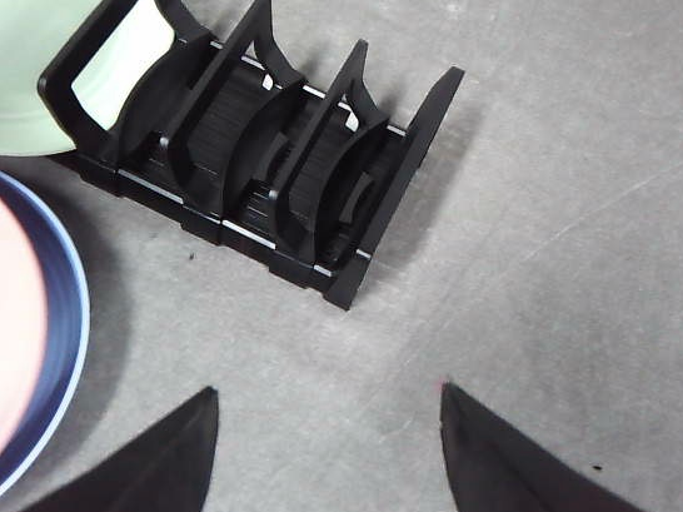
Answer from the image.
depth from camera for the black rack at (x=257, y=169)
Answer in centimeters. No need to be exact.
Roughly 33 cm

Give me the depth of the spot at (x=129, y=19). Answer in centimeters. No need to be exact.
Roughly 33 cm

Which is the more faraway one, the spot at (x=283, y=447) or the spot at (x=409, y=1)?
The spot at (x=409, y=1)

